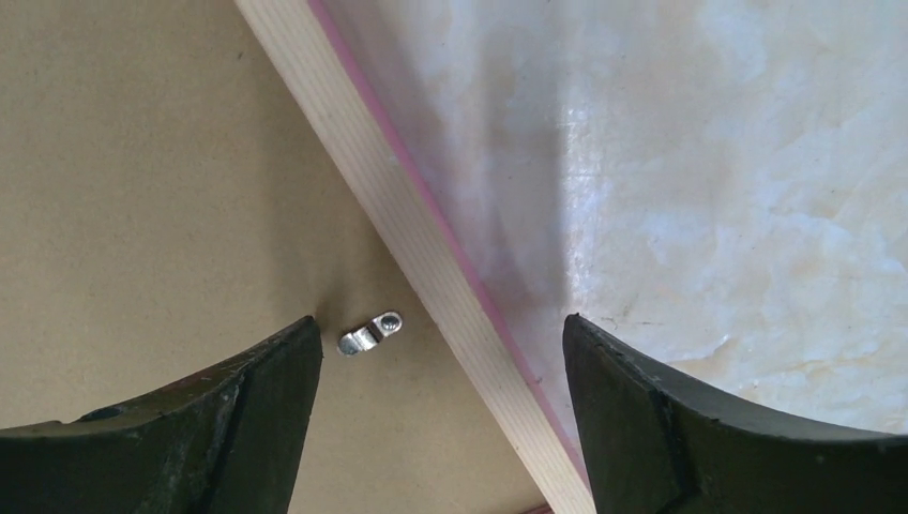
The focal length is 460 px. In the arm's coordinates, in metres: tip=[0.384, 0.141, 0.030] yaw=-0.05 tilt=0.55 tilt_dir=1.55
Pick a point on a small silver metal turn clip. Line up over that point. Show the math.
Small silver metal turn clip: pixel (369, 333)
Where the gripper would land: (442, 323)
Offset right in the image ~ -0.025 m
Offset up in the image ~ -0.007 m
Image right, in the arm's axes = (cos(yaw), sin(yaw)) = (cos(-0.05), sin(-0.05)) = (0.999, -0.050)
Image up, in the arm's axes = (-sin(yaw), cos(yaw)) = (0.050, 0.999)
Move = offset right * image right + offset up * image up = -0.025 * (0.999, -0.050) + (-0.007) * (0.050, 0.999) = (-0.025, -0.006) m
Target = tip + move = (0.384, 0.141) + (-0.025, -0.006) = (0.359, 0.135) m
Length of the move = sqrt((-0.025)**2 + (-0.006)**2) = 0.026 m
Lined up already (within 0.02 m)? 0.026 >= 0.02, so no
